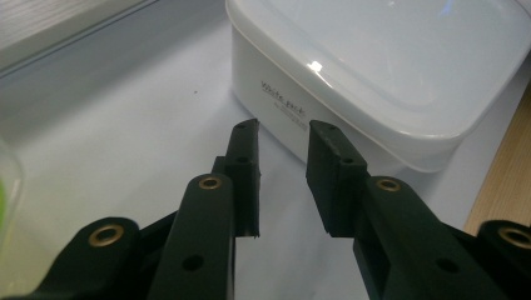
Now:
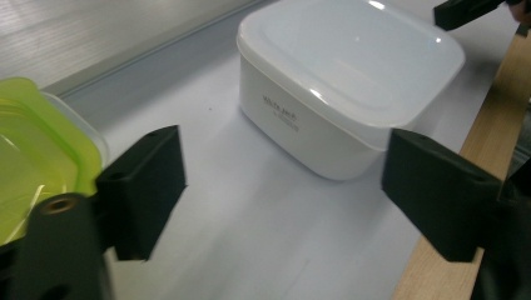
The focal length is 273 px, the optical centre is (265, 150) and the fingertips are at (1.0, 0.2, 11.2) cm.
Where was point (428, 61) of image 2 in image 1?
[489, 43]
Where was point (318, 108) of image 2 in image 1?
[333, 103]
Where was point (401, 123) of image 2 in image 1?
[449, 133]
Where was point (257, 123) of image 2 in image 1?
[253, 112]
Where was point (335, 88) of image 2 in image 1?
[357, 74]
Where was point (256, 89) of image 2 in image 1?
[252, 71]
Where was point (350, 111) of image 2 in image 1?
[377, 112]
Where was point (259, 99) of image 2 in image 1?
[257, 84]
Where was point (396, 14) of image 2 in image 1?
out of view
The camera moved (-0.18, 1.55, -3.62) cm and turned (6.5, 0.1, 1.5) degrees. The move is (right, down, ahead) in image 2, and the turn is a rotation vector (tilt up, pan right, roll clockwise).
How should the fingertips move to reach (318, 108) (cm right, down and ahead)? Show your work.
Same point in image 1: (333, 103)
Lens distortion: small
With the camera's turn undone = (333, 103) rotated by (-6.5, -0.1, -1.5) degrees = (331, 133)
Disparity in y = 133 - 108 = 25 px
Pixels from centre = 133 - 150 = -17 px
Depth = (focal length * move down - pixels from centre * move ahead) / disparity = (273 * 1.55 - (-17) * (-3.62)) / 25 = (423.15 - 61.54) / 25 = 361.61 / 25 = 14.5 cm
Right of the camera = (x - centre x) * depth / focal length = (318 - 265) * 14.5 / 273 = 2.8 cm
Down from the camera = (y - centre y) * depth / focal length = (108 - 150) * 14.5 / 273 = -2.2 cm
Offset = (right, down, depth) - fingertips = (2.8, -2.2, 14.5) - (1.0, 0.2, 11.2) = (1.8, -2.4, 3.3) cm
Between the fingers? no
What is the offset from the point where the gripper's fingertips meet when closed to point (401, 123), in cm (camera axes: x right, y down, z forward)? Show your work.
Same point in image 1: (449, 133)
Lens distortion: small
With the camera's turn undone = (449, 133) rotated by (-6.5, -0.1, -1.5) degrees = (448, 159)
Disparity in x = 448 - 401 = 47 px
Pixels from centre = 448 - 265 = 183 px
Depth = (focal length * move right - pixels from centre * move ahead) / disparity = (273 * (-0.18) - 183 * (-3.62)) / 47 = (-49.14 - (-662.46)) / 47 = 613.32 / 47 = 13.0 cm
Right of the camera = (x - centre x) * depth / focal length = (401 - 265) * 13.0 / 273 = 6.5 cm
Down from the camera = (y - centre y) * depth / focal length = (123 - 150) * 13.0 / 273 = -1.3 cm
Offset = (right, down, depth) - fingertips = (6.5, -1.3, 13.0) - (1.0, 0.2, 11.2) = (5.5, -1.5, 1.8) cm
Between the fingers? no
